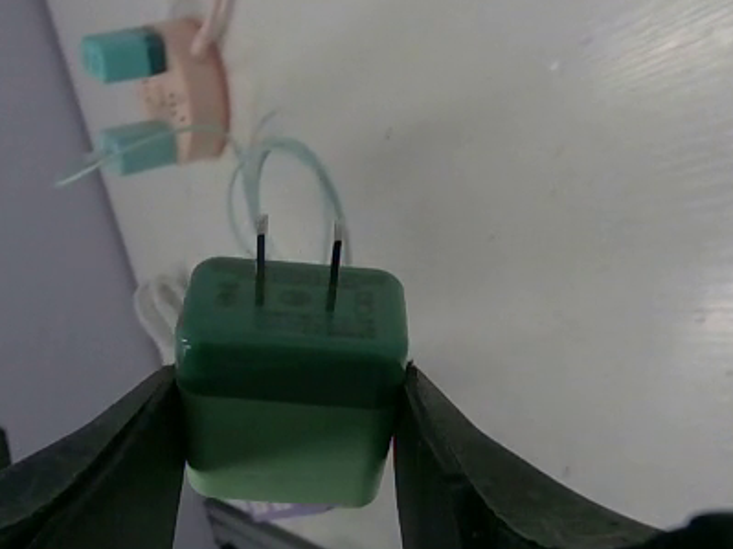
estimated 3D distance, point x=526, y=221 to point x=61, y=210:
23.7 in.
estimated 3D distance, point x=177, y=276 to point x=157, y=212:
2.5 in.
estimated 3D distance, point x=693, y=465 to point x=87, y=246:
26.0 in.
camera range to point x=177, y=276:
26.3 in.
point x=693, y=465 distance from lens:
10.8 in.
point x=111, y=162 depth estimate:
19.7 in.
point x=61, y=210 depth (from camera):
29.8 in.
